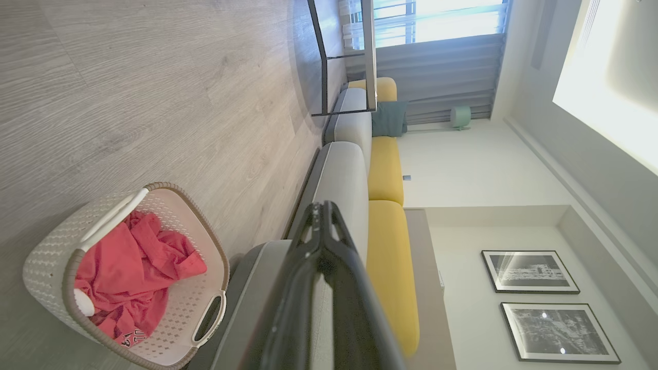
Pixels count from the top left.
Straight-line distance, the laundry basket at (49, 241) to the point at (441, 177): 3.14 m.
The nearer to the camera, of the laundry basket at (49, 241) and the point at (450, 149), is the laundry basket at (49, 241).
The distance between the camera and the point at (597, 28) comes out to 2.16 m.
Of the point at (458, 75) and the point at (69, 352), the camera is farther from the point at (458, 75).
